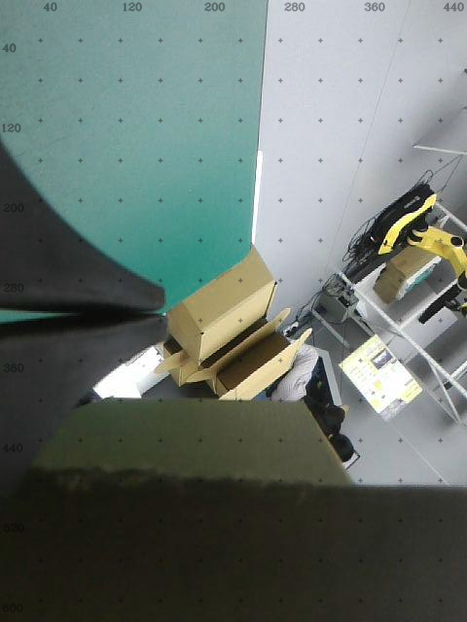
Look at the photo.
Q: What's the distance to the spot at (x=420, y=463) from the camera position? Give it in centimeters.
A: 445 centimetres
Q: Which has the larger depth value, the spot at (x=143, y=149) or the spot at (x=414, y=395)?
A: The spot at (x=414, y=395)
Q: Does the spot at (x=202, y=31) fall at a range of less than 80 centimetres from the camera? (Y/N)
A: Y
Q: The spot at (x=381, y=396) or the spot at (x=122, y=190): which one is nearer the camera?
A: The spot at (x=122, y=190)
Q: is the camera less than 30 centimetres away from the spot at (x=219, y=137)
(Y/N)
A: N
